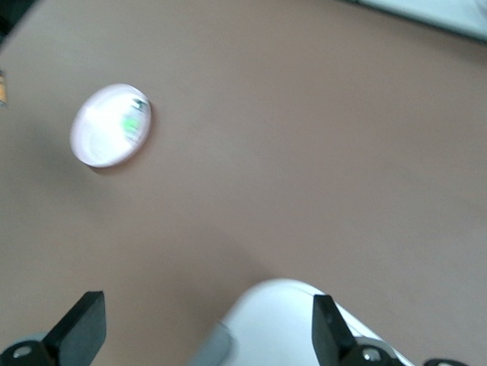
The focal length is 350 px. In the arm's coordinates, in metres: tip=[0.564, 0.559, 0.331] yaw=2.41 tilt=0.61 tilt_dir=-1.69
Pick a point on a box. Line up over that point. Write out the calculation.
Box: at (282, 337)
Where the gripper would land: (299, 306)
Error right in the image ≈ -0.014 m
Error up in the image ≈ -0.026 m
Image right, in the arm's axes = (cos(yaw), sin(yaw)) = (cos(2.41), sin(2.41)) = (-0.744, 0.668)
Image up, in the arm's axes = (-sin(yaw), cos(yaw)) = (-0.668, -0.744)
Move = error right × image right + error up × image up = -0.014 × (-0.744, 0.668) + (-0.026) × (-0.668, -0.744) = (0.028, 0.010) m
New position = tip + move = (0.564, 0.559) + (0.028, 0.010) = (0.592, 0.569) m
Distance to move = √(0.028² + 0.010²) = 0.030 m
Lined up to begin with (within 0.02 m)? 0.030 ≥ 0.02, so no
